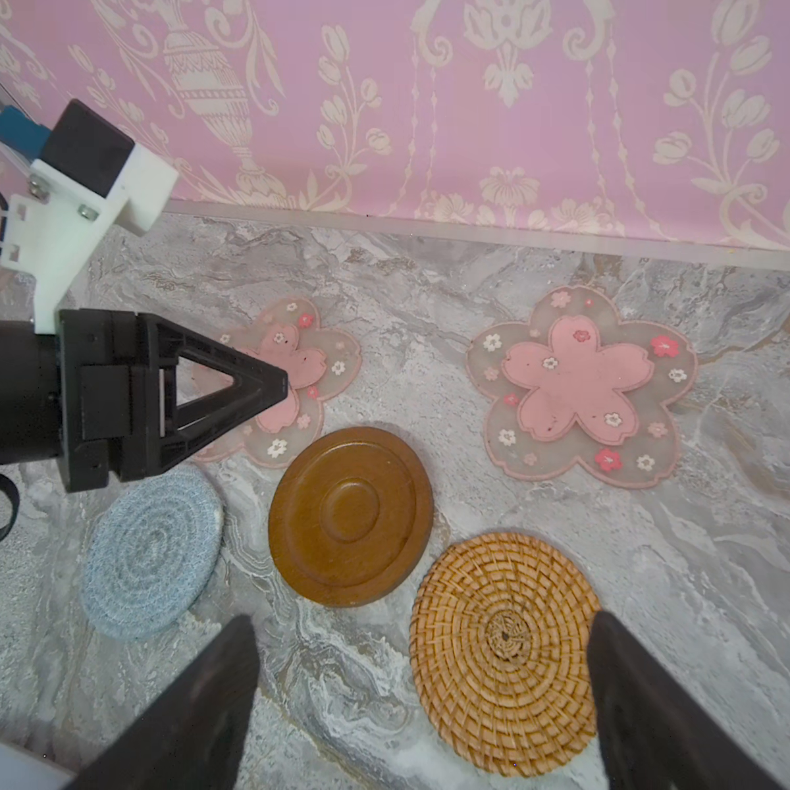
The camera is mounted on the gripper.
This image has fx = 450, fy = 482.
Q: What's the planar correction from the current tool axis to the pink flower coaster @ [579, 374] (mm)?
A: right by 117 millimetres / down by 47 millimetres
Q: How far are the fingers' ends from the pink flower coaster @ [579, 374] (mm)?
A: 253 millimetres
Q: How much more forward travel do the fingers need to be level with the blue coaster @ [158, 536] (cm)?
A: 17.5 centimetres
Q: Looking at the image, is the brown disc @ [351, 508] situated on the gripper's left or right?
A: left
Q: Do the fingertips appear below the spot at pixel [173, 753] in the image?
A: no
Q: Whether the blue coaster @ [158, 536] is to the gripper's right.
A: no
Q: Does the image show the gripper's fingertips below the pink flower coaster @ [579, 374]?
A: yes
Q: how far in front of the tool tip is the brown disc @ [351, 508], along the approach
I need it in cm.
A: 16.7 centimetres
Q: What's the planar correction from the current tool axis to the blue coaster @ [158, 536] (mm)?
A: left by 180 millimetres / down by 142 millimetres
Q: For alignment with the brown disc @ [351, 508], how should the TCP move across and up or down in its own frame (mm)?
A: left by 41 millimetres / down by 113 millimetres
